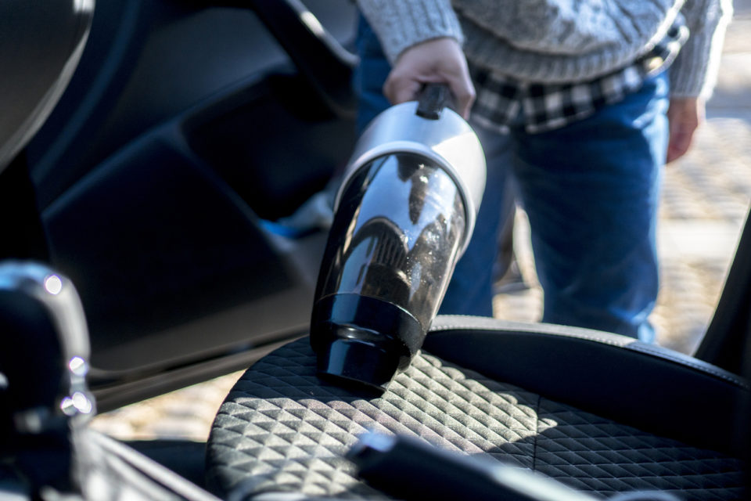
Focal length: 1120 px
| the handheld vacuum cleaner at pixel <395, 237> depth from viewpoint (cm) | 108.0 |
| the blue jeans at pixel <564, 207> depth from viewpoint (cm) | 146.4 |
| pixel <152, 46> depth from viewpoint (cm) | 147.6 |
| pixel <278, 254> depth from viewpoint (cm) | 161.3 |
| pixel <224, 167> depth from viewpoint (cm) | 157.1 |
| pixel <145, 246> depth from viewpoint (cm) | 150.7 |
